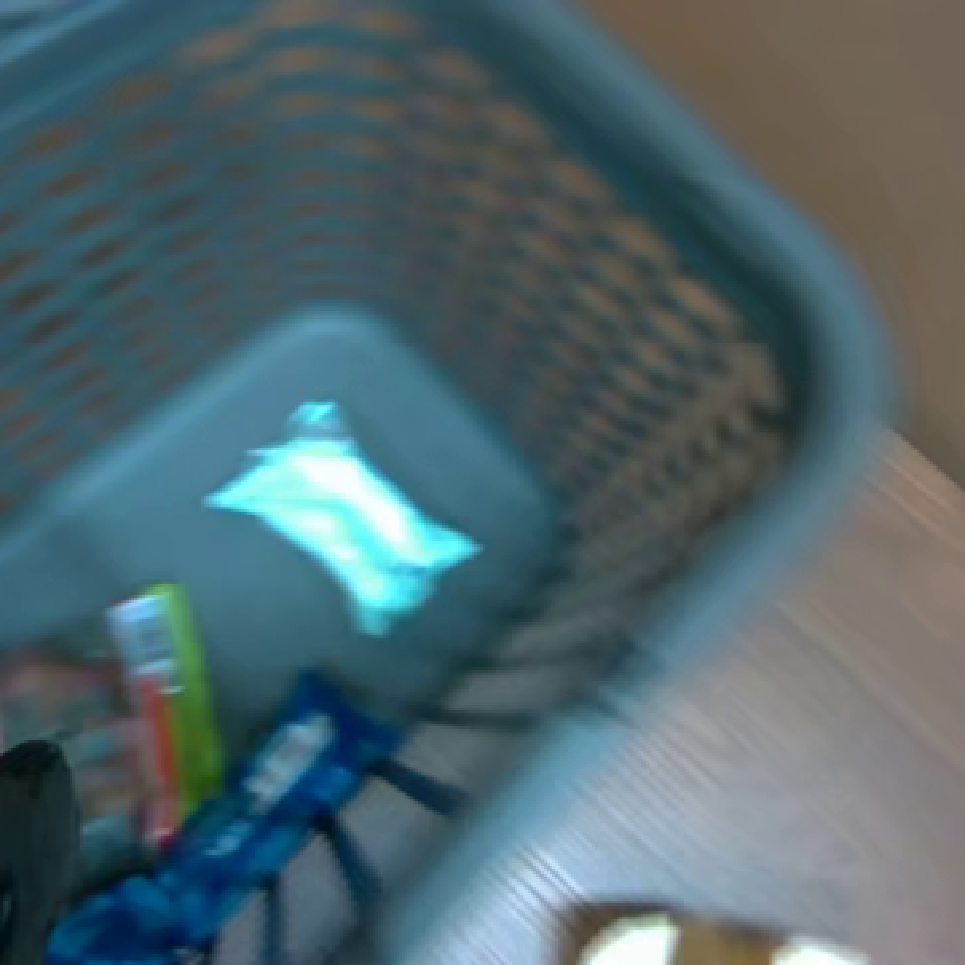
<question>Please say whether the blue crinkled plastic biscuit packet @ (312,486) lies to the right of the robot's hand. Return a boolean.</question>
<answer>false</answer>
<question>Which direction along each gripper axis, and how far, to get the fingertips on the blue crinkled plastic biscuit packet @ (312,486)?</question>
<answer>left: 11.7 cm / down: 14.7 cm / forward: 37.4 cm</answer>
